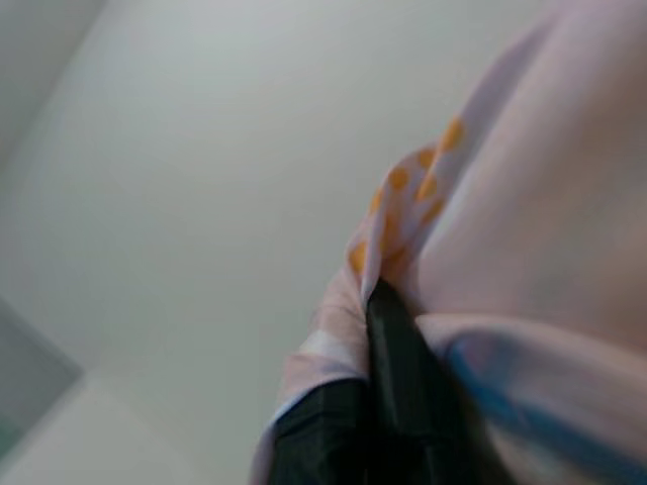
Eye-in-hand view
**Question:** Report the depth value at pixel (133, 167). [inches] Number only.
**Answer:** 36.0

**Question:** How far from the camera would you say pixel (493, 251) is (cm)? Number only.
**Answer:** 8.8

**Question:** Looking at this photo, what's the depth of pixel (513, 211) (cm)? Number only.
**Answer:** 8.8

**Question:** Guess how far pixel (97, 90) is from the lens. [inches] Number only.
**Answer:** 37.2

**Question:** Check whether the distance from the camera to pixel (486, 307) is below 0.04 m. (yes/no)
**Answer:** no

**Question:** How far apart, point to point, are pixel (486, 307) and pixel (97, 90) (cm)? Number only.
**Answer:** 108.8

